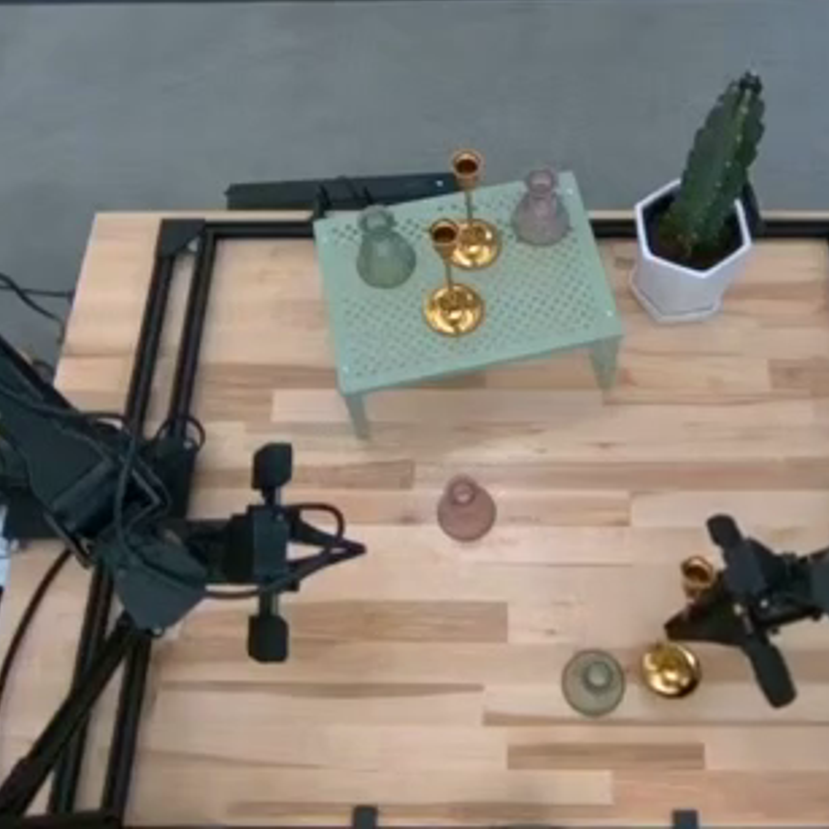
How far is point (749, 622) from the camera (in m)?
0.821
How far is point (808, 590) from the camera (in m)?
0.797
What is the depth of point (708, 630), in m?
0.832
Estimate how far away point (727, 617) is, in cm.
81.4
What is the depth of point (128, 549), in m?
0.621
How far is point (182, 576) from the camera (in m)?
0.704
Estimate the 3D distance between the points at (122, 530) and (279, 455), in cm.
14.8
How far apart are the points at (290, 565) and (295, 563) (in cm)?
0.7
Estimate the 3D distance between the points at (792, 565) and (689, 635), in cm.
12.4
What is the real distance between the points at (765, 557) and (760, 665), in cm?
9.5
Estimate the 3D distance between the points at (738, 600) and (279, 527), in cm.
44.9
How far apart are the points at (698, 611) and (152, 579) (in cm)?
50.7
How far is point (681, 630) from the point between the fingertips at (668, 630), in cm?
1.8
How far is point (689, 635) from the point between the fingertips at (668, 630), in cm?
2.2
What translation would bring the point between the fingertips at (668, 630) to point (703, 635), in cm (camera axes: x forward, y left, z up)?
-1.6, -3.1, 0.0
